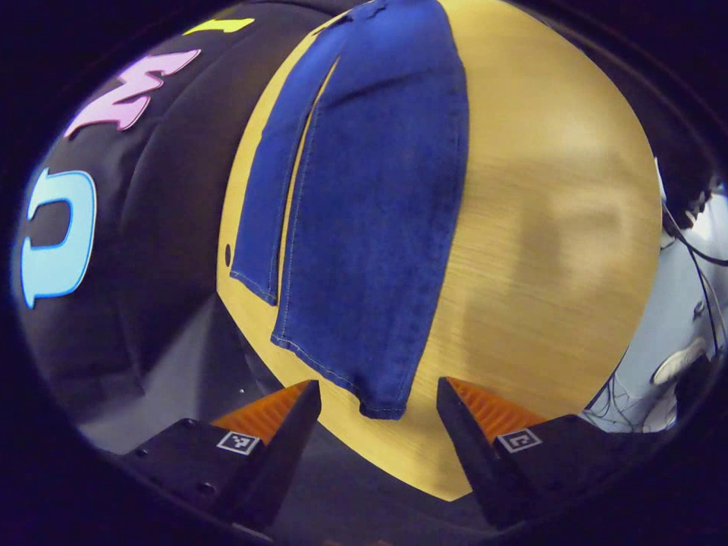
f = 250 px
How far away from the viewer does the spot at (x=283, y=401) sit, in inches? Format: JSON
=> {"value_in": 4}
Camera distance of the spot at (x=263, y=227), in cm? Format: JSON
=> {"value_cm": 32}
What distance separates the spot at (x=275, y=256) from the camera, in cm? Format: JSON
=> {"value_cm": 29}
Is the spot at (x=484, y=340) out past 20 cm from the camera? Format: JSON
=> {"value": false}
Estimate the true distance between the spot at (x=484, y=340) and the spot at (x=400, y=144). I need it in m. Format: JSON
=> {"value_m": 0.16}
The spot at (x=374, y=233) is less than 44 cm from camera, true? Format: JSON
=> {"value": true}
